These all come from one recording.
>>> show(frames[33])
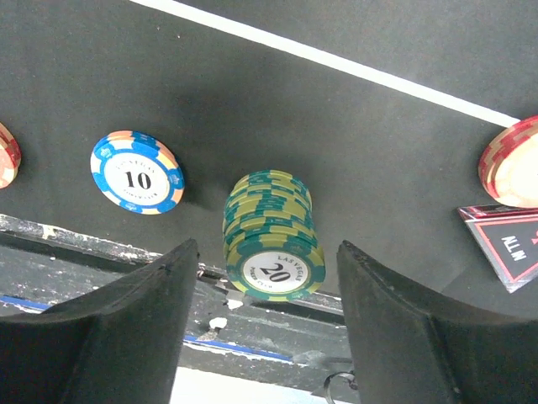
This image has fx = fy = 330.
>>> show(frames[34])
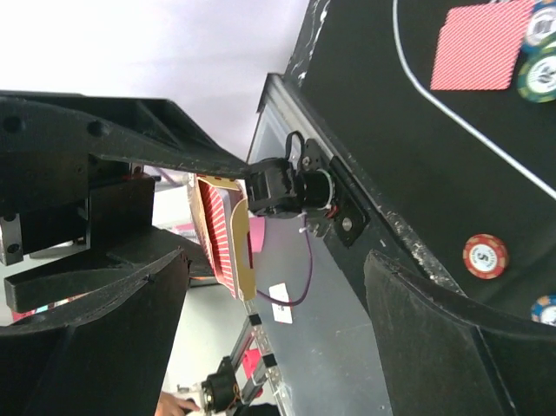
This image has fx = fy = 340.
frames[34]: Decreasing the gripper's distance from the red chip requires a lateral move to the right.
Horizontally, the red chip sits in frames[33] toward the right.
